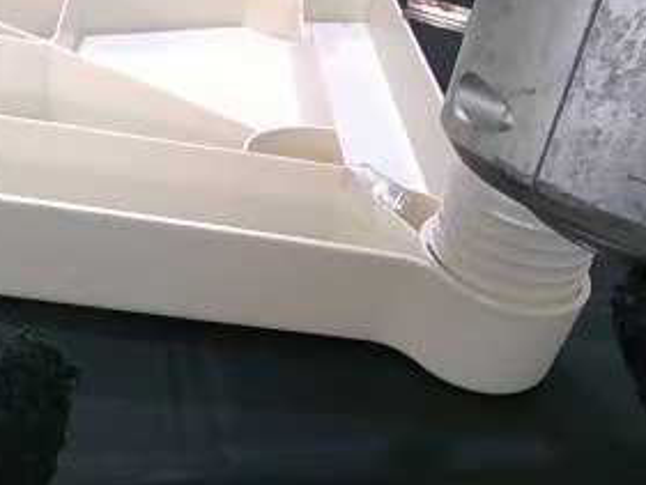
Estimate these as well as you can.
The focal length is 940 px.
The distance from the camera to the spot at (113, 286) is 24.7 centimetres.
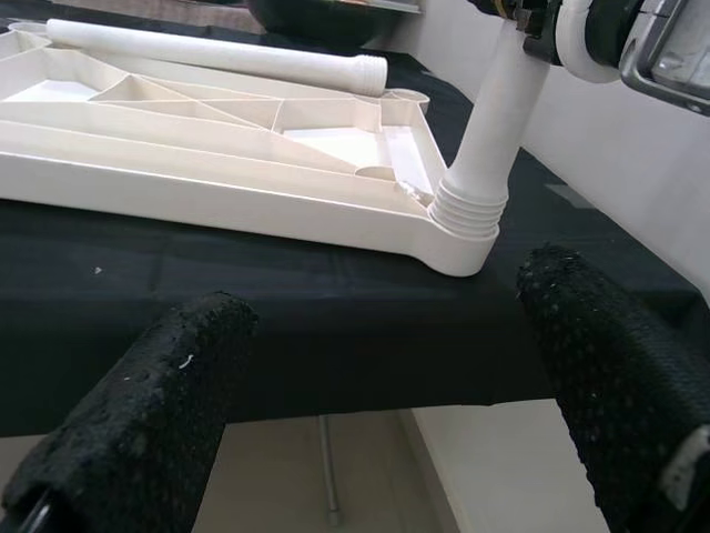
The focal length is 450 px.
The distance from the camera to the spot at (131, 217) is 28.0 centimetres.
